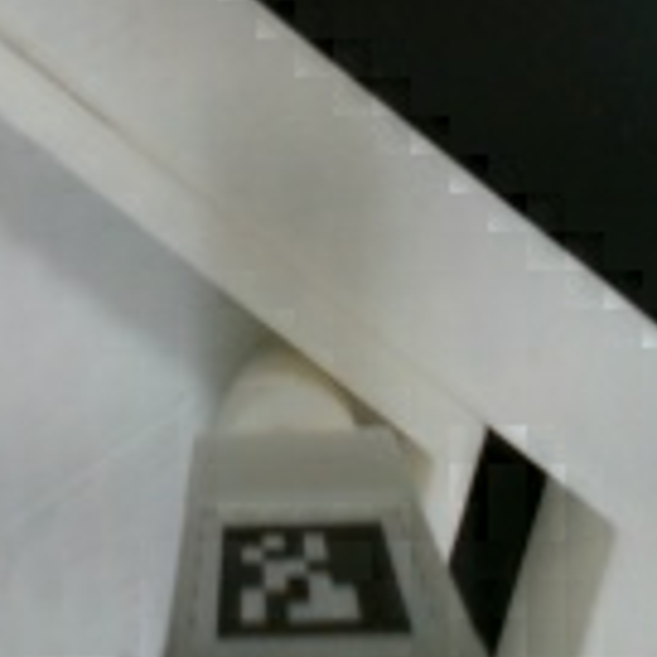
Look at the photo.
### Estimate depth: the surface at (495, 205).
A) 13 centimeters B) 21 centimeters C) 9 centimeters
A) 13 centimeters

### Does the surface at (591, 123) appear deeper in the image than the surface at (480, 359)?
A) No B) Yes
B) Yes

### In this photo, does the surface at (330, 185) lie less than 20 centimeters from the point the shot was taken from?
A) No B) Yes
B) Yes

